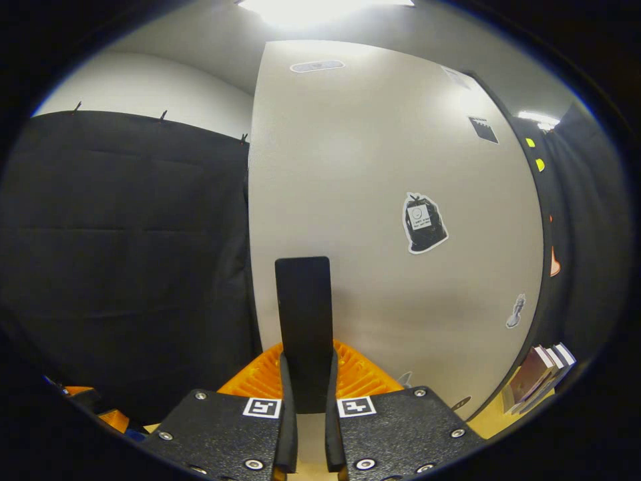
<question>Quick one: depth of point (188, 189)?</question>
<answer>75.6 centimeters</answer>
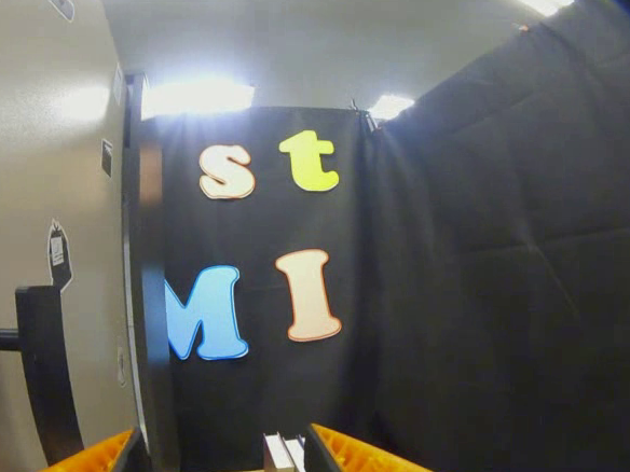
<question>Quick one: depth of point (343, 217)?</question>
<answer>117.6 centimeters</answer>
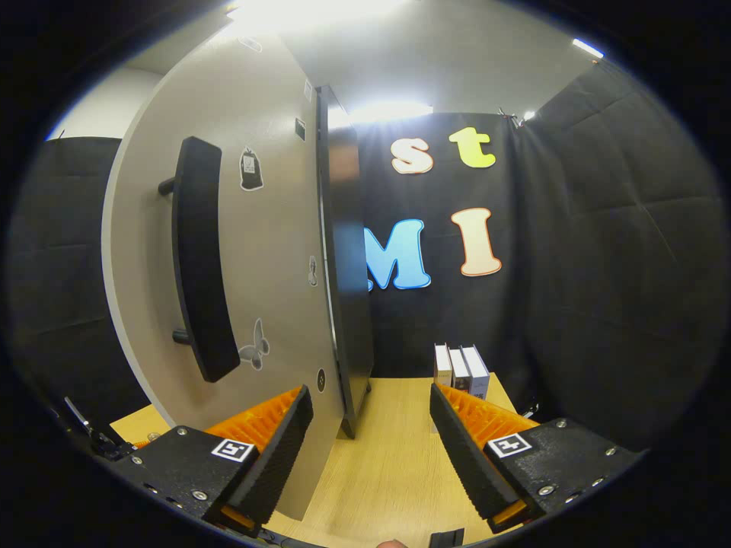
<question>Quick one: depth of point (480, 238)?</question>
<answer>89.1 centimeters</answer>
